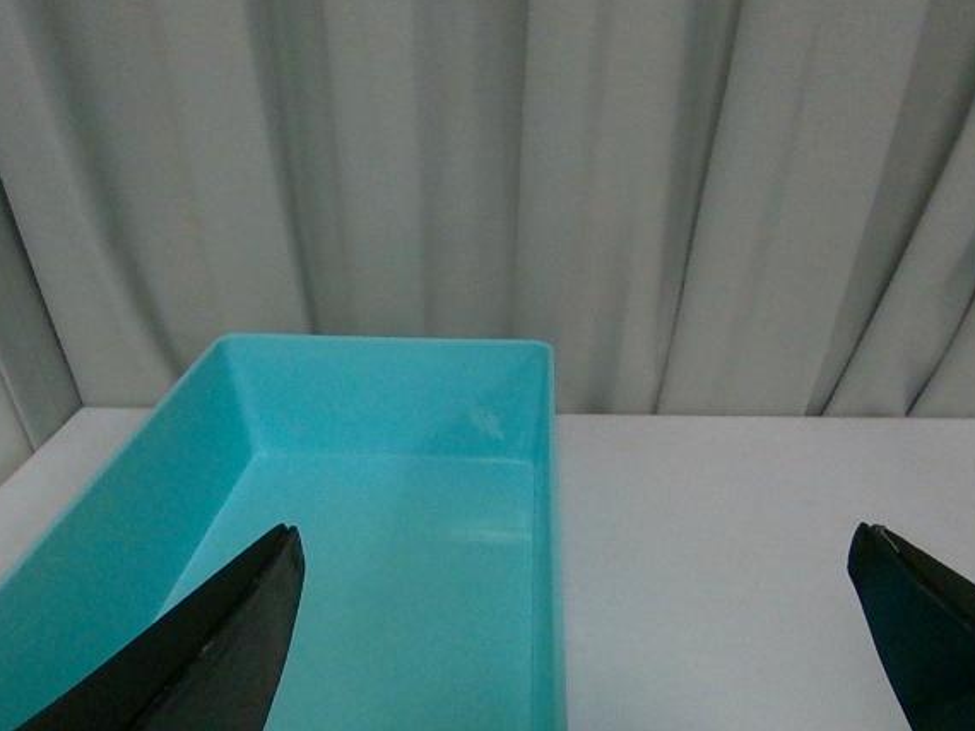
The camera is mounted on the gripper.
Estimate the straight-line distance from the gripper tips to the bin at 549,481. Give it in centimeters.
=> My estimate: 25.5 cm.
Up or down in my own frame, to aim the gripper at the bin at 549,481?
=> The gripper should go down.
